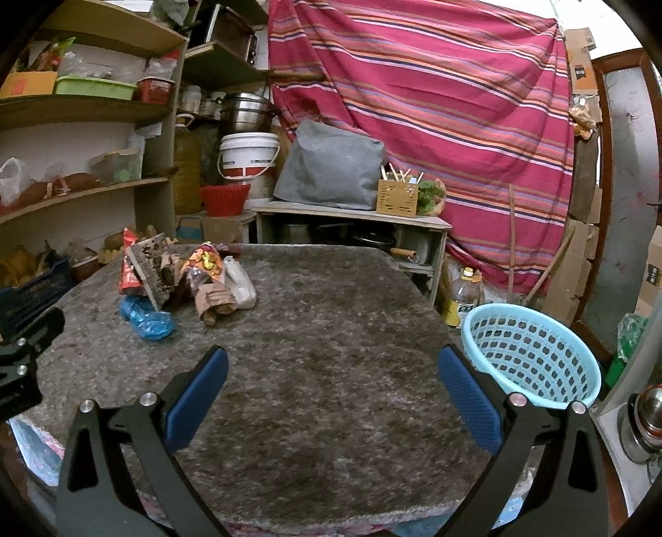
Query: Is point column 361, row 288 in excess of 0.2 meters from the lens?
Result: yes
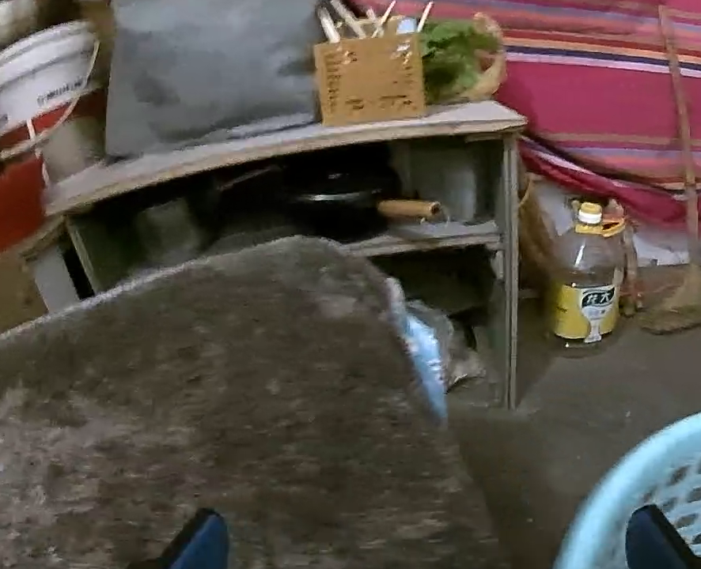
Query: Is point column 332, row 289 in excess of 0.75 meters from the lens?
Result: no
